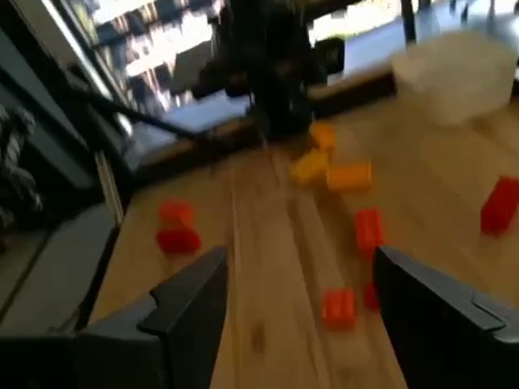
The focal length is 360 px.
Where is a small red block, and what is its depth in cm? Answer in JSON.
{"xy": [179, 241], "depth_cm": 54.1}
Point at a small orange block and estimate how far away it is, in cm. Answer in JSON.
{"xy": [339, 299], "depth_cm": 38.0}
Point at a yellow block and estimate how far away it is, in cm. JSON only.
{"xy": [310, 166], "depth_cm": 59.1}
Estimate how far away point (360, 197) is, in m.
0.52
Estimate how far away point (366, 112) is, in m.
0.70
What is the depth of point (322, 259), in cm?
45.1
